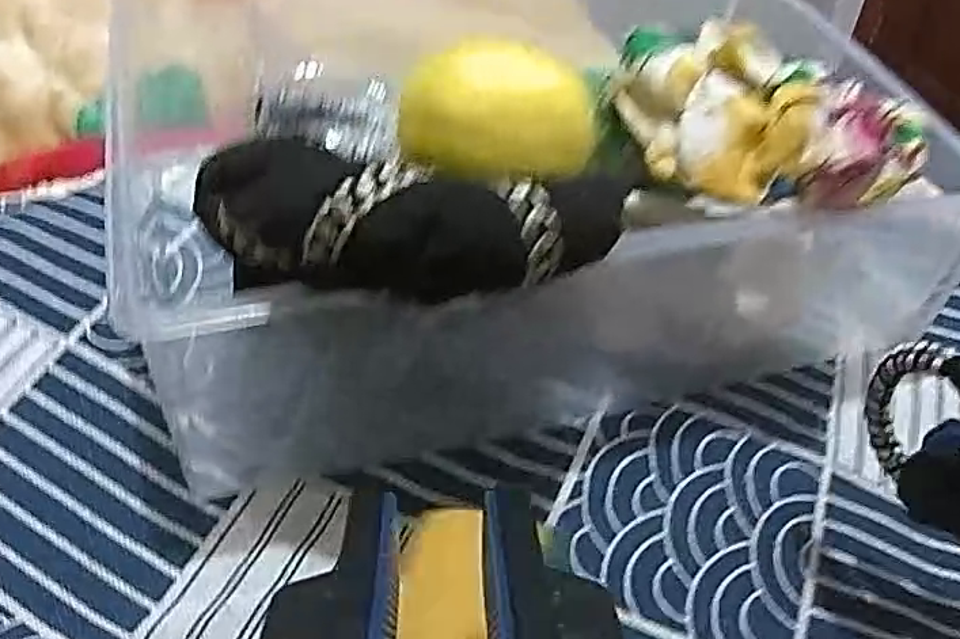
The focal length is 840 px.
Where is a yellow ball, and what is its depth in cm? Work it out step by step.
Position in the image: (497, 109)
Opposite edges: (398, 109), (598, 109)
Span in pixels = 598 - 398 = 200 px
Real span ≈ 4.7 cm
Depth = focal length * real span / span in pixels = 840 * 4.7 / 200 = 19.7 cm
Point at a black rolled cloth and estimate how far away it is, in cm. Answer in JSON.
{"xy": [418, 234], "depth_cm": 14.2}
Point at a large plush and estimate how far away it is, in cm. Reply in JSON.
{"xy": [3, 18], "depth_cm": 57.3}
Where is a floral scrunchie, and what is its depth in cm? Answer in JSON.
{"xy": [767, 126], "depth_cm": 19.1}
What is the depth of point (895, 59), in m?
2.018
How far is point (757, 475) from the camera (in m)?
0.226
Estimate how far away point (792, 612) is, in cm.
19.4
